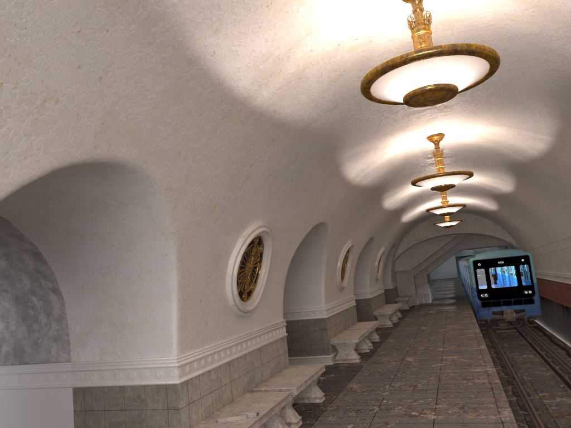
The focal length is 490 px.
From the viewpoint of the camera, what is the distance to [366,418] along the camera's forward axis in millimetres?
6382

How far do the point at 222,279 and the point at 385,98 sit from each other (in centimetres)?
300

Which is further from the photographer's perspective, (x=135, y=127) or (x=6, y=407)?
(x=6, y=407)

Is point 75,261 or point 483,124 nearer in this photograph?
point 75,261

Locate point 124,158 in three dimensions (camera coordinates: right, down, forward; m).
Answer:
(-1.18, -0.41, 3.63)

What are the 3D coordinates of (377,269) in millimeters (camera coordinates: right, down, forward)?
(3356, 2018, 17985)

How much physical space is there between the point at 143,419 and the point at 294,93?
3.59m

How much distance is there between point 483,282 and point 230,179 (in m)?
15.3

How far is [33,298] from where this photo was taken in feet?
17.8

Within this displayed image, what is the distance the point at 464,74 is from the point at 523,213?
12610 mm

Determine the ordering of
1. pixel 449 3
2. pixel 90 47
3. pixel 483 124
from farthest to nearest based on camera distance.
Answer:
pixel 483 124 > pixel 449 3 > pixel 90 47

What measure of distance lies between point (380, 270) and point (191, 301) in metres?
13.8

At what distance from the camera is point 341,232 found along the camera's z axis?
1094 cm

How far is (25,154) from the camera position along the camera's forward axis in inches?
113

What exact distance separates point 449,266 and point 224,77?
189 ft

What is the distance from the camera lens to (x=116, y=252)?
4900 millimetres

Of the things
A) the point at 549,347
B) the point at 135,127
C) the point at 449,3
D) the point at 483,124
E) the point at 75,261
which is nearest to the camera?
the point at 135,127

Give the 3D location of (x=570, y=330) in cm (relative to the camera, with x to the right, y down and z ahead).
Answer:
(841, 343, 1461)

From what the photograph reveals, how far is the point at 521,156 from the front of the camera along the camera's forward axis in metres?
9.08

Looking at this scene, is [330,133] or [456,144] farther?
[456,144]

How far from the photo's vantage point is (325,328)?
1051 cm

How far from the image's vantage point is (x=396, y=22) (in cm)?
432

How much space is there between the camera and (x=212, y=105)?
13.4 feet
